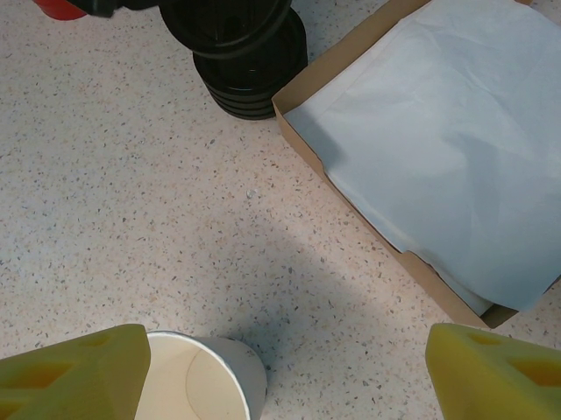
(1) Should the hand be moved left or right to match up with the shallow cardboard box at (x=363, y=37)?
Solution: Right.
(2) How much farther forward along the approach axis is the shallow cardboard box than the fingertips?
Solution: 23.4 centimeters.
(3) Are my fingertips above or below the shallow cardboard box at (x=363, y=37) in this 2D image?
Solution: Below.
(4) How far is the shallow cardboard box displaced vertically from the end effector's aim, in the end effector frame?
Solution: 7.8 centimeters up.
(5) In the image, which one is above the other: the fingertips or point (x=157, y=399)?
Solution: The fingertips.
